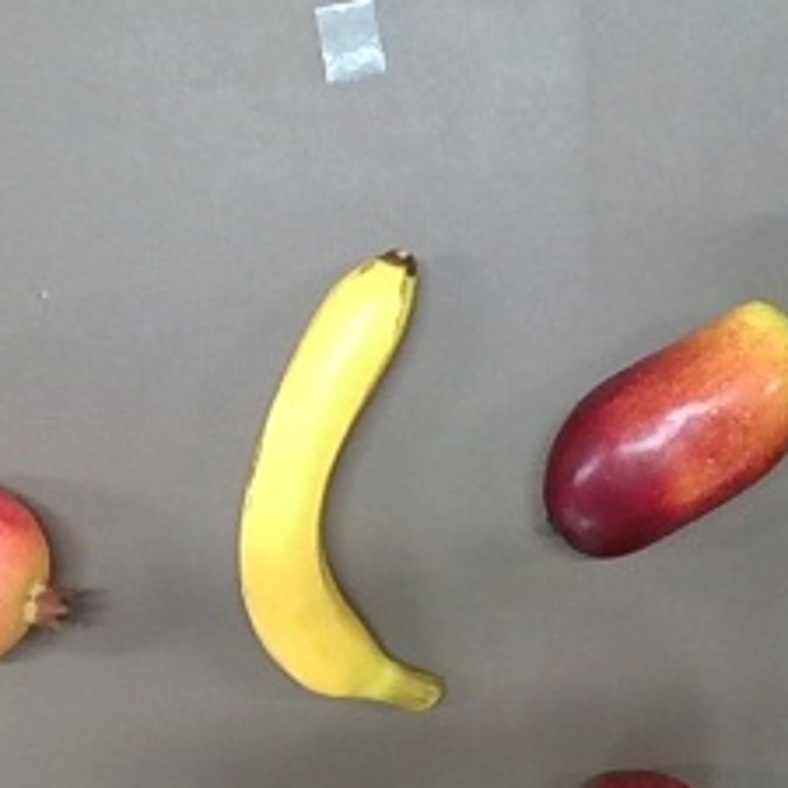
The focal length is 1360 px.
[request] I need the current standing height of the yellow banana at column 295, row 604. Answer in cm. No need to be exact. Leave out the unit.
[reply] 3
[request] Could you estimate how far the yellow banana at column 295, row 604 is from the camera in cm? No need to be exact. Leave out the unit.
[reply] 55
